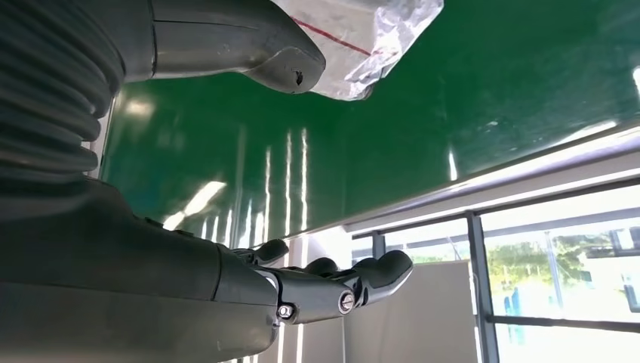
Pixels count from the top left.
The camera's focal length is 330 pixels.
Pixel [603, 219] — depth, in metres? Approximately 2.461m.
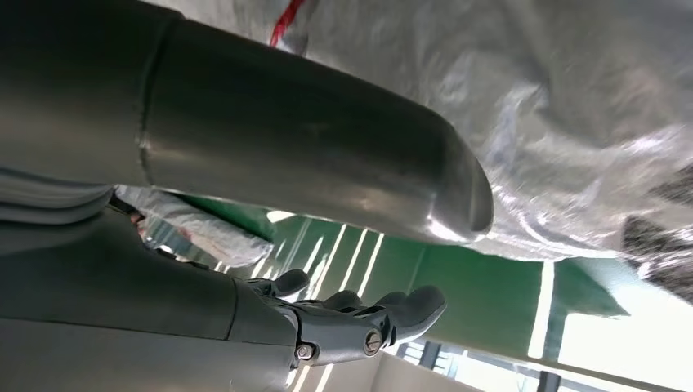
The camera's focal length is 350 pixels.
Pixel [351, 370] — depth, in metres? Approximately 3.560m.
